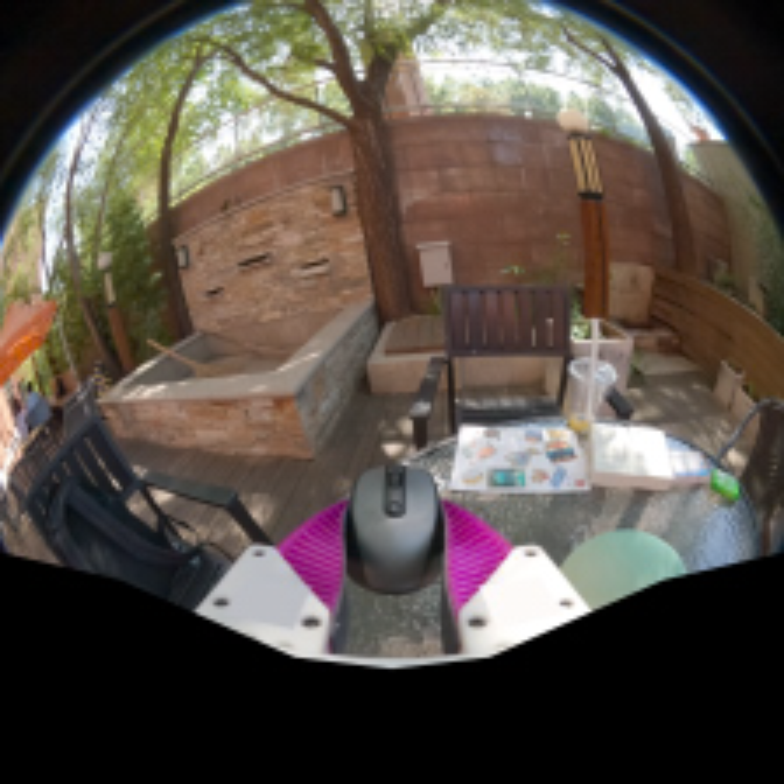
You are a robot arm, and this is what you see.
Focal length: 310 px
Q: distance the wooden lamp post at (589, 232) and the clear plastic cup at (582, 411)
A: approx 1848 mm
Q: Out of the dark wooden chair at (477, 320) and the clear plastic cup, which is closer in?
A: Going with the clear plastic cup.
